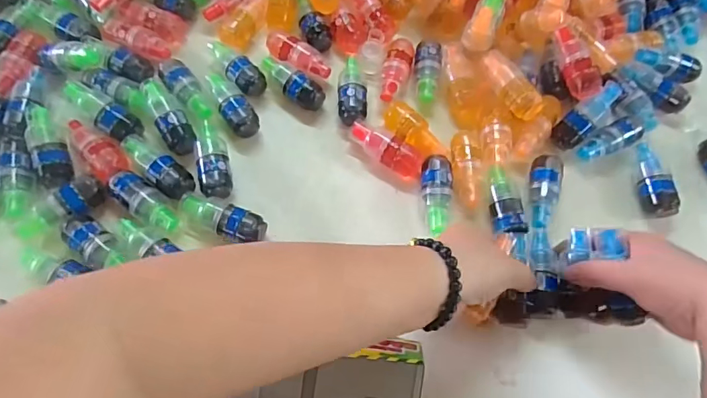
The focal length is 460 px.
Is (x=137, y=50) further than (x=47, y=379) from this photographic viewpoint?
Yes

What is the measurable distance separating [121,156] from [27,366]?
1.004ft

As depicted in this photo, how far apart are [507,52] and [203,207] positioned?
366 millimetres

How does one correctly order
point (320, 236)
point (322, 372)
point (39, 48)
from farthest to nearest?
1. point (39, 48)
2. point (320, 236)
3. point (322, 372)

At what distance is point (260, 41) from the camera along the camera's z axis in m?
0.524

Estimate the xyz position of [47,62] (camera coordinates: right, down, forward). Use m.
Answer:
(-0.305, -0.136, 0.460)

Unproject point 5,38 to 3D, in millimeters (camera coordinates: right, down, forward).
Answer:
(-358, -165, 475)

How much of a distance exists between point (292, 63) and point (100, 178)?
0.716 feet

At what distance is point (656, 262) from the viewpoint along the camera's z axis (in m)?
0.347

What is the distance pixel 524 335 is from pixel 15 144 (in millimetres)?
490

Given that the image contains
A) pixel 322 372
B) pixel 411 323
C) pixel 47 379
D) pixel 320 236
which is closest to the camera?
pixel 47 379

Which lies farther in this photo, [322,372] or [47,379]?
[322,372]

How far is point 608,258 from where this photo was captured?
372 mm

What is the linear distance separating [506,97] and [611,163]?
0.128m

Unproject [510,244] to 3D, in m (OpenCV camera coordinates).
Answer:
(0.131, 0.038, 0.385)

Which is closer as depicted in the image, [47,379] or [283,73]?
[47,379]

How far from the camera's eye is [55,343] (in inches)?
6.70

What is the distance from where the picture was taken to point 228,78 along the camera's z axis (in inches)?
18.76

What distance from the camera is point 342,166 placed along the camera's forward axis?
0.468 m

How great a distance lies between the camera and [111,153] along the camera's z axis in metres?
0.431

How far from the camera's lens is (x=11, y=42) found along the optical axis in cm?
47.2

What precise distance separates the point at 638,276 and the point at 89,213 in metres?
0.462

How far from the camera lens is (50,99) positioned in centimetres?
46.9
